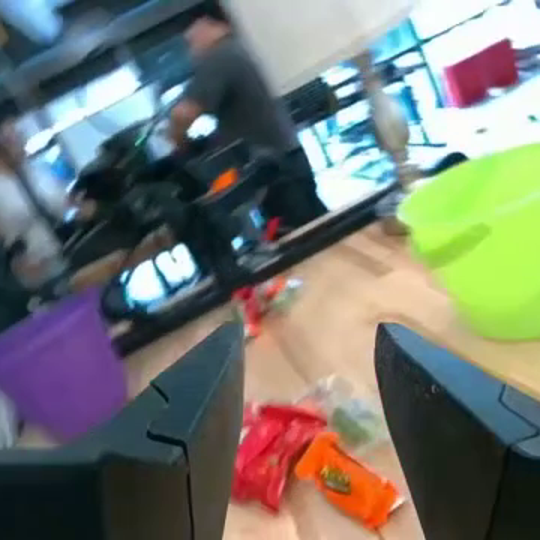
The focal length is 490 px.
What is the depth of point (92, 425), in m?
0.578
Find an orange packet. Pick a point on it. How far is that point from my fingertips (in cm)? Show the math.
Where the fingertips would meet: at (323, 349), depth ≈ 10.9 cm
Orange packet: at (357, 489), depth ≈ 29.8 cm
Forward = object depth - fingertip depth = 29.8 - 10.9 = 18.9 cm
Right of the fingertips ≈ 4.0 cm
Down from the fingertips ≈ 11.9 cm
Straight-line distance = √(forward² + right² + down²) = √(18.9² + 4.0² + 11.9²) = 22.7 cm
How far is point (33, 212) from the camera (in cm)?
214.4
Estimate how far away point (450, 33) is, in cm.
417.9
